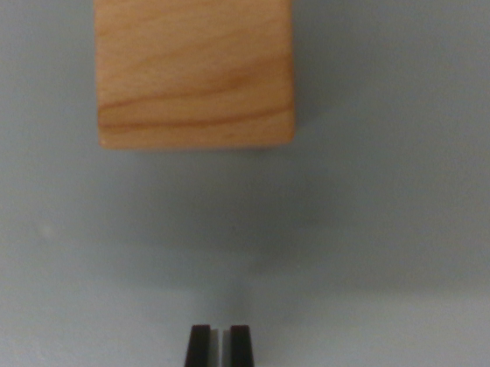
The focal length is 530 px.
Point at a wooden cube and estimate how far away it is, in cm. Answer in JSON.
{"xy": [194, 32], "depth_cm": 11.9}
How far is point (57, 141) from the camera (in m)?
0.161
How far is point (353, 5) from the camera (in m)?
0.162
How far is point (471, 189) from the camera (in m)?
0.162
